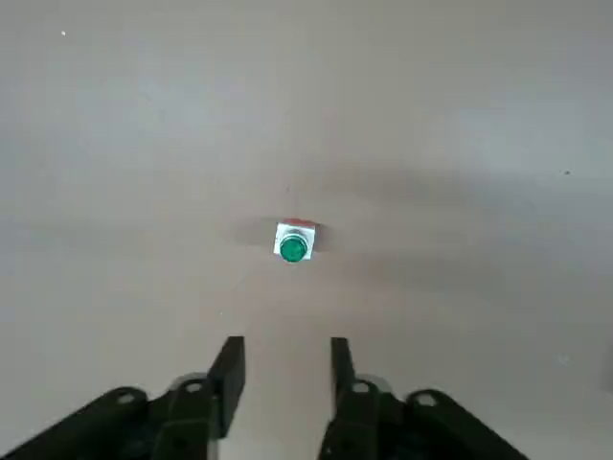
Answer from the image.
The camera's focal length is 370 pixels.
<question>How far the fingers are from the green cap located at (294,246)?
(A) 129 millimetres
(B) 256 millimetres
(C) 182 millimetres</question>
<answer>(C) 182 millimetres</answer>
